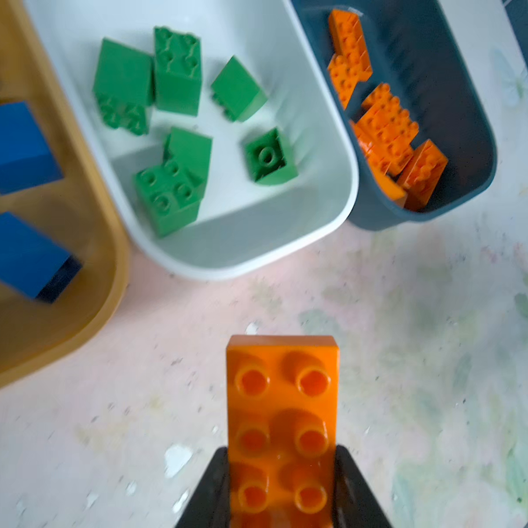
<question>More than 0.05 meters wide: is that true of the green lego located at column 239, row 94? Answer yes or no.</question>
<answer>No.</answer>
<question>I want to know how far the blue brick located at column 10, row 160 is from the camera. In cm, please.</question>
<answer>About 17.1 centimeters.</answer>
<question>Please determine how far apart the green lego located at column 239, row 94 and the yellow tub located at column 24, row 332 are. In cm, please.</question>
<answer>About 22.0 centimeters.</answer>
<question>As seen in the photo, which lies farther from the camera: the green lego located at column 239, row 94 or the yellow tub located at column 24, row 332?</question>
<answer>The green lego.</answer>
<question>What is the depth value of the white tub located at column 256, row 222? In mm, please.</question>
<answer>About 253 millimeters.</answer>
